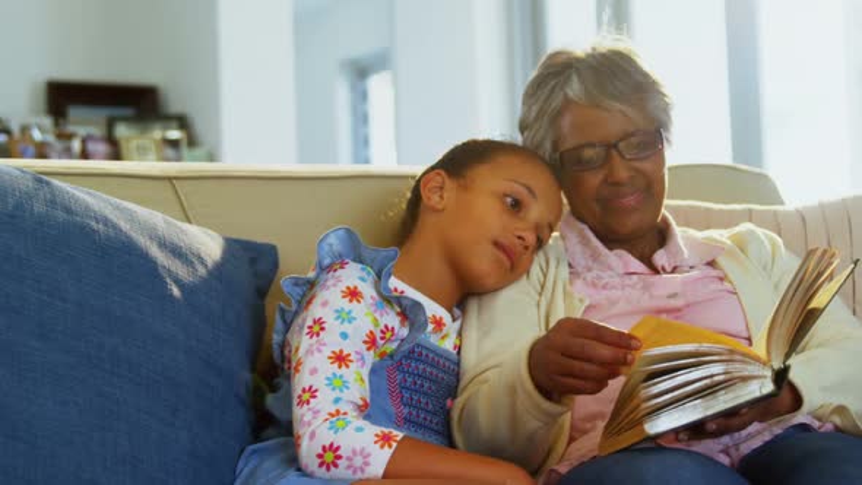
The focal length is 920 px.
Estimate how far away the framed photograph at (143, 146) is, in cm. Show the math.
Opposite edges: (118, 148), (163, 148)
Actual size ≈ 25.9 cm
Size in pixels = 163 - 118 = 45 px
Depth = focal length · actual size / size in pixels = 920 · 25.9 / 45 = 529.5 cm
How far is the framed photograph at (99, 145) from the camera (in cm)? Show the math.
Opposite edges: (81, 150), (116, 150)
Actual size ≈ 19.7 cm
Size in pixels = 116 - 81 = 35 px
Depth = focal length · actual size / size in pixels = 920 · 19.7 / 35 = 517.8 cm
